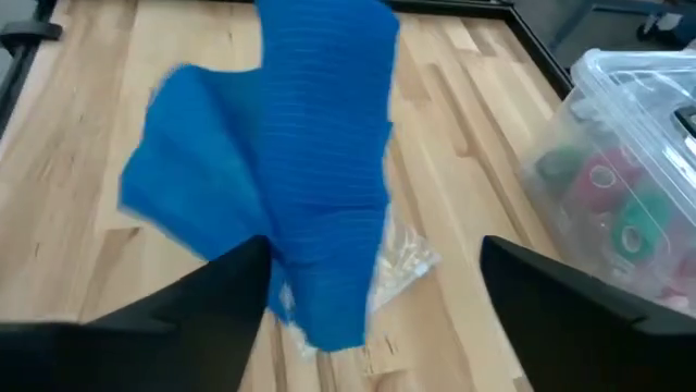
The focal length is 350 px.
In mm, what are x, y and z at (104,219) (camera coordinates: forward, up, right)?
(322, -24, -224)

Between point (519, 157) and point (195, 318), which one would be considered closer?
point (195, 318)

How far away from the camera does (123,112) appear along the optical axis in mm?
392

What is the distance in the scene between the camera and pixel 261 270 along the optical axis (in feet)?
0.300

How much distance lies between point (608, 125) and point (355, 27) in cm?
32.4

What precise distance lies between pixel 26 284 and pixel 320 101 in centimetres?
32.6

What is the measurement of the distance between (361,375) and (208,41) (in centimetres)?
45.5

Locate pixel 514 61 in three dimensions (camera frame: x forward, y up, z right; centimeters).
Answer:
(58.8, 22.2, 28.5)

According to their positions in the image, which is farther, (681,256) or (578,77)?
(578,77)

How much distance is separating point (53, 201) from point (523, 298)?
395 mm

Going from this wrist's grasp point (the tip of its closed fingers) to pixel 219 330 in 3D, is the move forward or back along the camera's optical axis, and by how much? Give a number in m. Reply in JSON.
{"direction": "back", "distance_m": 0.039}

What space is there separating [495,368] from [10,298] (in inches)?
15.98

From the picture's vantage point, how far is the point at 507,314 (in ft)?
0.309

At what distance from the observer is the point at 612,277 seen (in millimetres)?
349

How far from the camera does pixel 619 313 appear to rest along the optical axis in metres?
0.060

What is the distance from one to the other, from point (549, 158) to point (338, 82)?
1.268 feet

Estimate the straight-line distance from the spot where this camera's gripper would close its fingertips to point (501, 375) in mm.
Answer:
274

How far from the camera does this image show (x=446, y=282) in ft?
1.140

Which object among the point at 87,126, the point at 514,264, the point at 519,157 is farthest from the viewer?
the point at 519,157

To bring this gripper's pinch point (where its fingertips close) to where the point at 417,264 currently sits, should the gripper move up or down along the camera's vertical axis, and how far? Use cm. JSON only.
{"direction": "down", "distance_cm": 5.3}

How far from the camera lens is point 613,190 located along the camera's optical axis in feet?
1.103

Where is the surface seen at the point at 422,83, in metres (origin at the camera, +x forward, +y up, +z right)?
(0.514, 0.161, 0.111)

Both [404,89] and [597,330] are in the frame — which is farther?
[404,89]

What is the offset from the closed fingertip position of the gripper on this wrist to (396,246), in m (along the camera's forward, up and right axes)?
(0.251, -0.036, 0.041)

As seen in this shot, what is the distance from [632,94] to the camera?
317 mm

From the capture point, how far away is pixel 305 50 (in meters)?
0.096

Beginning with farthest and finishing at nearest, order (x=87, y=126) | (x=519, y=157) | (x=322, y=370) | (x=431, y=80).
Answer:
(x=431, y=80) > (x=519, y=157) > (x=87, y=126) > (x=322, y=370)
